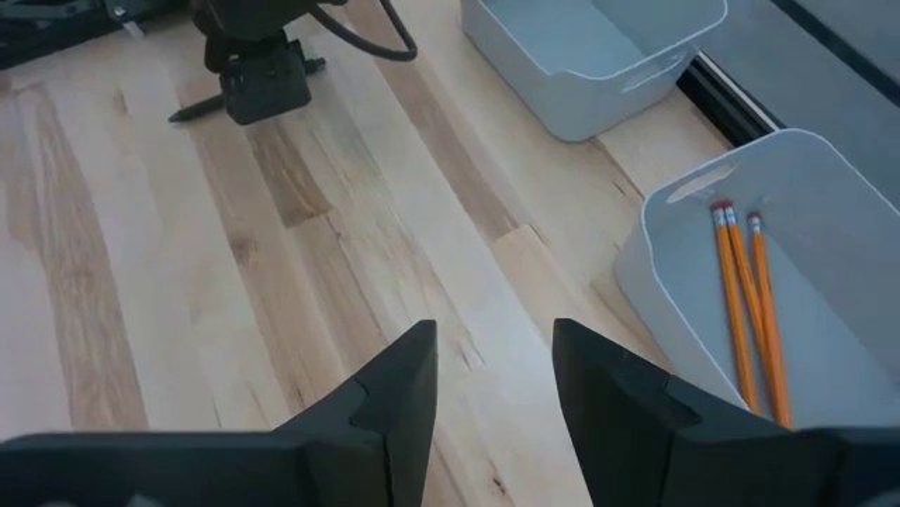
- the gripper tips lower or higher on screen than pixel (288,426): higher
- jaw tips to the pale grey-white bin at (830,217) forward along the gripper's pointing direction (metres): 0.191
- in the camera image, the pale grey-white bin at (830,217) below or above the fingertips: above
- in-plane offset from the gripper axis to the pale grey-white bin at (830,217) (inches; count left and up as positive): (-9.3, -1.0)
